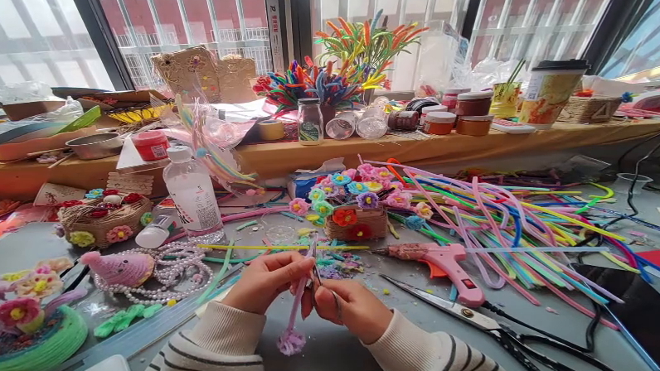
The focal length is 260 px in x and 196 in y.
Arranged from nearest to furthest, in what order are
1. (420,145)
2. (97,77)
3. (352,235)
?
(352,235), (420,145), (97,77)

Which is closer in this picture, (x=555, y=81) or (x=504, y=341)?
(x=504, y=341)

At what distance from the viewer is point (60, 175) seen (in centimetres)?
48.7

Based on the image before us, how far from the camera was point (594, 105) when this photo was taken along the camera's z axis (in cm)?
67.7

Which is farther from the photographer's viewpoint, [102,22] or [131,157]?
[102,22]

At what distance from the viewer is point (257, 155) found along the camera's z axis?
0.525m

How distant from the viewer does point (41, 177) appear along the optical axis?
482 mm

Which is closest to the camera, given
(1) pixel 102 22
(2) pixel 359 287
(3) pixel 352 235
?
(2) pixel 359 287

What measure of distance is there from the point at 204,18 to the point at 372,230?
115.8 cm

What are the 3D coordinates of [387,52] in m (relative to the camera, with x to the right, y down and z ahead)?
(0.193, -0.611, 0.896)

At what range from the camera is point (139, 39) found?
33.69 inches

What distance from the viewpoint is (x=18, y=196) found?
52.0cm

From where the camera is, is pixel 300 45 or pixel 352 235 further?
pixel 300 45

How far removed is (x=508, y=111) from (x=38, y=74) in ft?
5.336

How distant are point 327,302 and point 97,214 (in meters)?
0.404

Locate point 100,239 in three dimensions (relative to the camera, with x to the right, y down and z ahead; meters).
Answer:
(-0.370, 0.117, 0.387)

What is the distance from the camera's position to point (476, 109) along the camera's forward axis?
0.598m

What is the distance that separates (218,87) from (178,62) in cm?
18.8

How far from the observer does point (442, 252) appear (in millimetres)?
408

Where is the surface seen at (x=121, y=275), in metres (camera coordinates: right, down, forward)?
(-0.268, 0.154, 0.315)

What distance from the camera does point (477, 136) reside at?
0.631 meters

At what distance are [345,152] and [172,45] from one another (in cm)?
95.1

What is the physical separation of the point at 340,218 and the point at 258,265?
178 millimetres
